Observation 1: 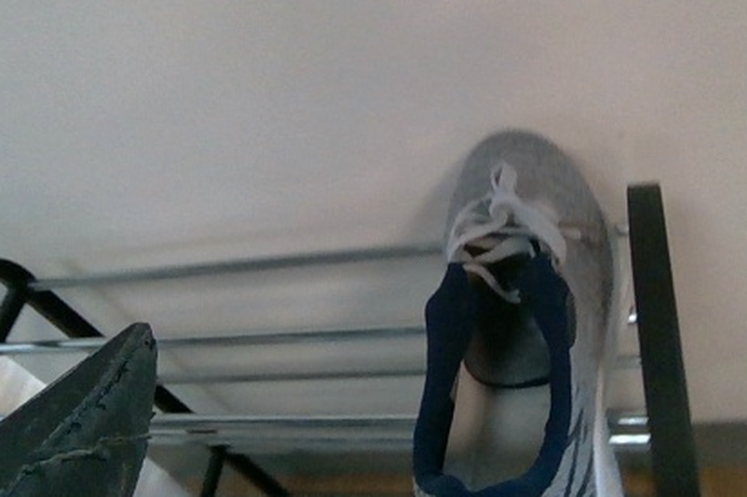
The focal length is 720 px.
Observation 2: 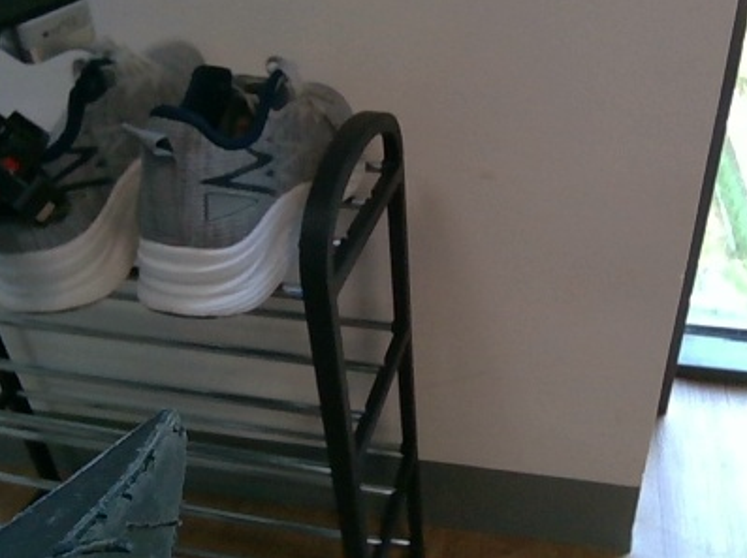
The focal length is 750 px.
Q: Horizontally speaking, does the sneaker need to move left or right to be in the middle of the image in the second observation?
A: right
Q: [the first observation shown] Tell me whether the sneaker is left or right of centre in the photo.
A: right
